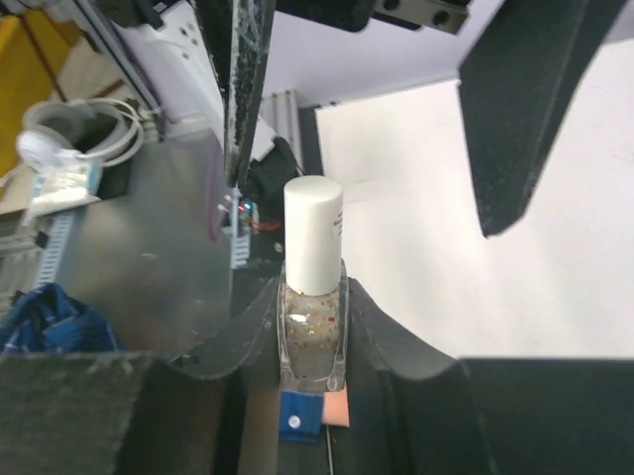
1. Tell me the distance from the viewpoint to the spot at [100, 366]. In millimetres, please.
34
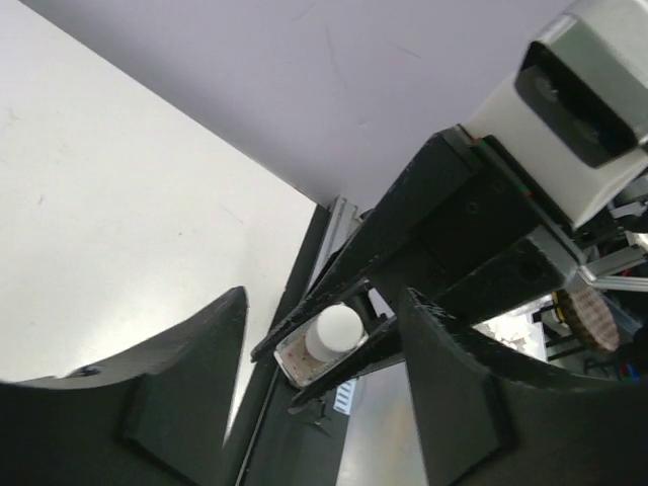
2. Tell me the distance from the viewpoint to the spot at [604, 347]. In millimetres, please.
1450
